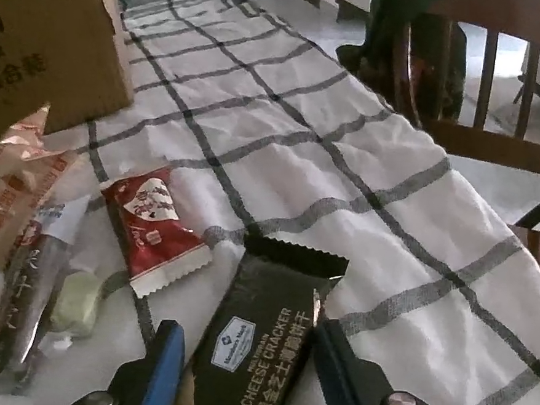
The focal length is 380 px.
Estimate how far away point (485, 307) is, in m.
0.13
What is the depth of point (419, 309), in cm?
12.9
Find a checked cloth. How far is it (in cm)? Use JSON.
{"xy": [272, 140], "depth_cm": 19.6}
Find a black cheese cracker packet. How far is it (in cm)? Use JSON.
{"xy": [248, 360], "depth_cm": 11.5}
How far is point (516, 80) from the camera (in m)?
1.73
